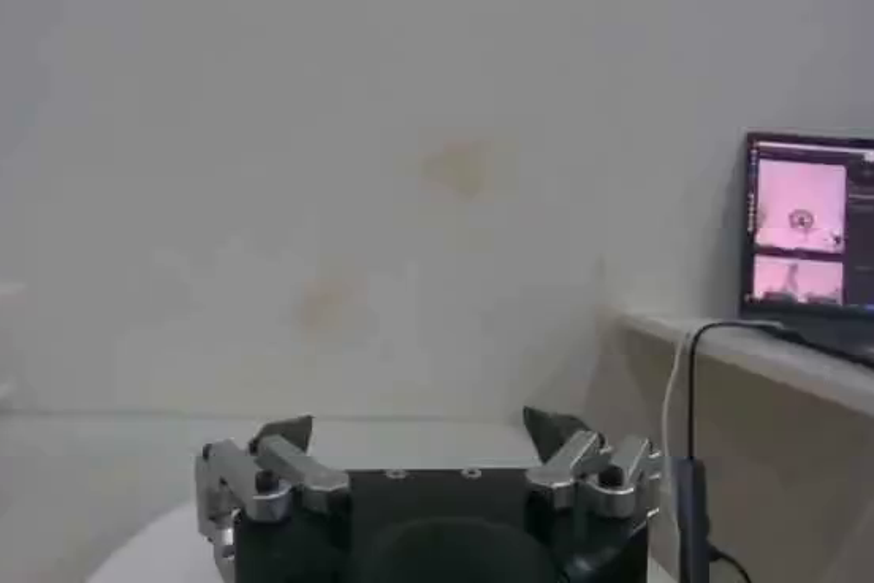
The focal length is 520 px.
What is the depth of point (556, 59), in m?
0.610
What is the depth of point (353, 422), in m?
0.631
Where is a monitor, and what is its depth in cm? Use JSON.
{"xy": [820, 260], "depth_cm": 65.4}
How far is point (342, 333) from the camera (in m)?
0.623
